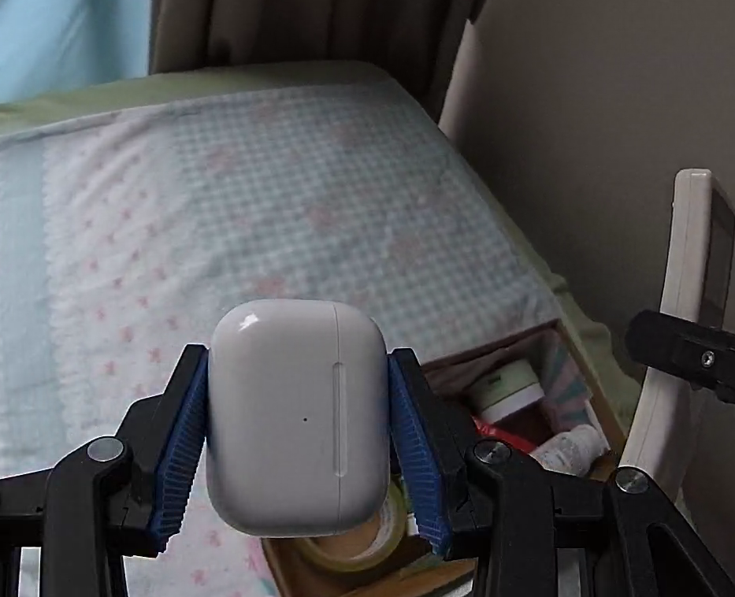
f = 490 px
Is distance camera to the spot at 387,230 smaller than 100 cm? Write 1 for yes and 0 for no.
1
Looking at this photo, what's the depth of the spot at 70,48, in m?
0.723 m.
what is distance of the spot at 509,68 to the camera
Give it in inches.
30.5 in.
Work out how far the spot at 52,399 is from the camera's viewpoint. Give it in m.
0.385 m.
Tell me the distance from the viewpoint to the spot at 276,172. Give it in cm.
59.9 cm.
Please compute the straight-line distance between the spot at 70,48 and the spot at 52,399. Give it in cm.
73.0 cm.
